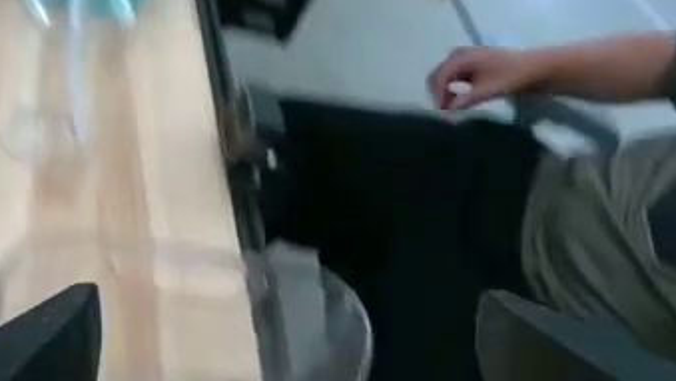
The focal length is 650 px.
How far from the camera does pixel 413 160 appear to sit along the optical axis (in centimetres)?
92.2

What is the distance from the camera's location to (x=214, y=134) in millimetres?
537

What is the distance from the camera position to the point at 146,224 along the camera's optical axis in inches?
17.43

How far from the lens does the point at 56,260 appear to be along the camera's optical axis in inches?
15.17

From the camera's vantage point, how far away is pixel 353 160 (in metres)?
0.887

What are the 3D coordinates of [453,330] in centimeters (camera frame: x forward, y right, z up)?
(78.9, 13.3, -16.5)

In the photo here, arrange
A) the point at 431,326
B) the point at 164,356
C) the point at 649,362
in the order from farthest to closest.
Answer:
1. the point at 431,326
2. the point at 164,356
3. the point at 649,362

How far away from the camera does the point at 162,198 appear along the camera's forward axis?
18.31 inches

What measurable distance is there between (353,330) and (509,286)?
40.1 cm

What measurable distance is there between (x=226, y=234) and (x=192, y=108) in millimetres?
129

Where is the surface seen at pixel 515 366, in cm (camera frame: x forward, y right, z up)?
(9.8, 2.5, -2.6)

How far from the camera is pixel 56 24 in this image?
1.694 feet

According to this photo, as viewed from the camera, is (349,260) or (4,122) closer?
(4,122)

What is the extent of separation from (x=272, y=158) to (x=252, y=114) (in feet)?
0.119

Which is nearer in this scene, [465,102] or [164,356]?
[164,356]

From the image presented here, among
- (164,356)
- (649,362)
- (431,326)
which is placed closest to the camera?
(649,362)

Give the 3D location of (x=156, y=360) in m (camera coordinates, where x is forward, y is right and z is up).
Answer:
(0.383, -0.111, -0.104)

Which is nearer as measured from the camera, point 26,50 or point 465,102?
point 26,50

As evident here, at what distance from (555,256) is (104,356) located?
1.977ft

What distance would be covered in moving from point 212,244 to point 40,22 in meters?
0.240

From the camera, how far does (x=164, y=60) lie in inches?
22.15

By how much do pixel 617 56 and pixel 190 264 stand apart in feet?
2.166

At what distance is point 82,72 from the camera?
0.498m
